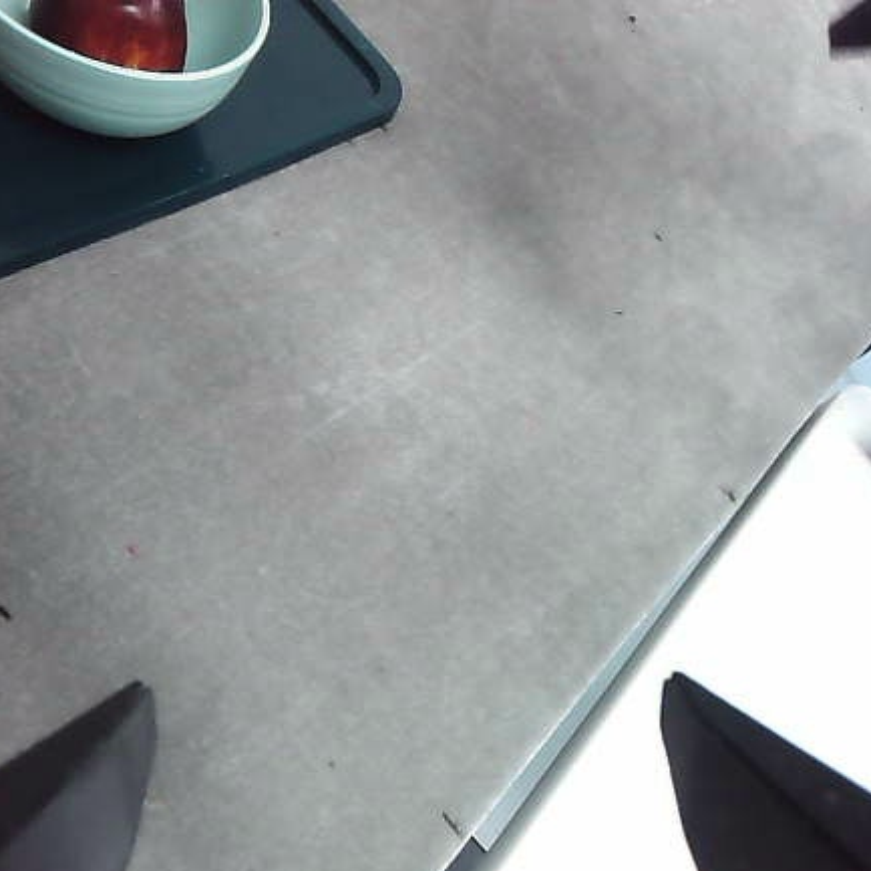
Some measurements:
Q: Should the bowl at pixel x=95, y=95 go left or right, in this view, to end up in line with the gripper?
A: right
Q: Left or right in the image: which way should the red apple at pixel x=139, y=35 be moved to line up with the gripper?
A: right
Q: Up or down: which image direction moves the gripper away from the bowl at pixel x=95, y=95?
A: down
